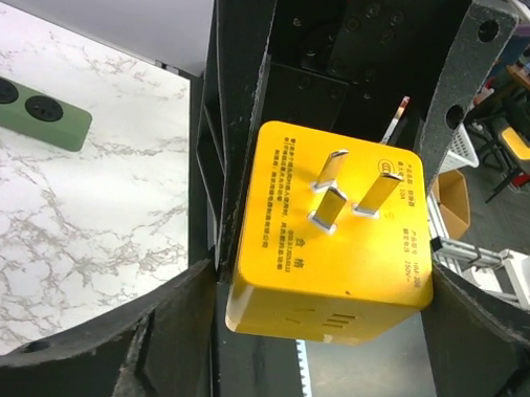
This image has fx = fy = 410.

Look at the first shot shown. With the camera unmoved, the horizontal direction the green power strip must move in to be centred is right.
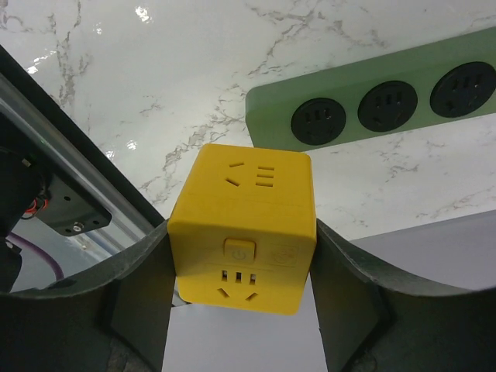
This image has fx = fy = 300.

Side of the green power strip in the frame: right.
